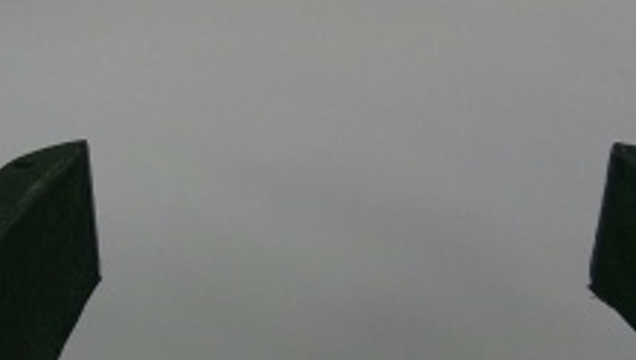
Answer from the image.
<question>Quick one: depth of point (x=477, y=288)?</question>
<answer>I'd estimate 19.4 centimeters.</answer>
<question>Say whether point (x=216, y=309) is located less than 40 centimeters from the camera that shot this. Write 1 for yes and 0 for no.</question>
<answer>1</answer>
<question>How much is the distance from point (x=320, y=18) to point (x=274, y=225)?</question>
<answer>Close to 11.7 centimeters.</answer>
